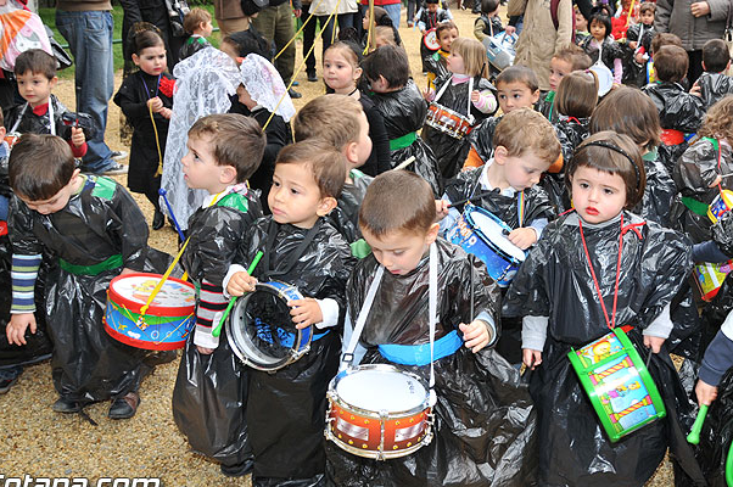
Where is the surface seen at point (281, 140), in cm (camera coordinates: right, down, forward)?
(-51, -62, 442)

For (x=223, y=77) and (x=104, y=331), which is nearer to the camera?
(x=104, y=331)

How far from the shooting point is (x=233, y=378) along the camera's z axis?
2996mm

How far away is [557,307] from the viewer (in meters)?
2.74

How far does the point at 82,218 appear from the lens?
3251 mm

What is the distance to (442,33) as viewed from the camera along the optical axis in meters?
8.90

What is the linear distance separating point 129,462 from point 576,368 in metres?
2.04

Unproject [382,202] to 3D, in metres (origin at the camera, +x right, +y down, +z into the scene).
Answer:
(0.05, -0.13, 2.35)

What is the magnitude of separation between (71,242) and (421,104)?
2.56 m

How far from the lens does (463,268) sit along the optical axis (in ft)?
8.25

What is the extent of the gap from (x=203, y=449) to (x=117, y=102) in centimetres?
313

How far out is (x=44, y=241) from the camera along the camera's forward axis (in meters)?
3.30

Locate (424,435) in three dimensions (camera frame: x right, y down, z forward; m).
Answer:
(0.18, 0.60, 2.31)

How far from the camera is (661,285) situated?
2.66m

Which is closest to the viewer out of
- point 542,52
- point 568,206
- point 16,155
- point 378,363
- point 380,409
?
point 380,409

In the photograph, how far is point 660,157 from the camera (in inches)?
197

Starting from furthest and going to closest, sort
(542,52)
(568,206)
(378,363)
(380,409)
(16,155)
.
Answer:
1. (542,52)
2. (568,206)
3. (16,155)
4. (378,363)
5. (380,409)

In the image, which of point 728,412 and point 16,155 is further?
point 16,155

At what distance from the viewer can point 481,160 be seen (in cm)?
437

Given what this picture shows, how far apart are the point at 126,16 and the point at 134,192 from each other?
1876mm

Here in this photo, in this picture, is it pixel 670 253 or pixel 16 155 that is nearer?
pixel 670 253

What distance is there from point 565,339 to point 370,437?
94 centimetres

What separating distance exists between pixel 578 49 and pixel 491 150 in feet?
9.11
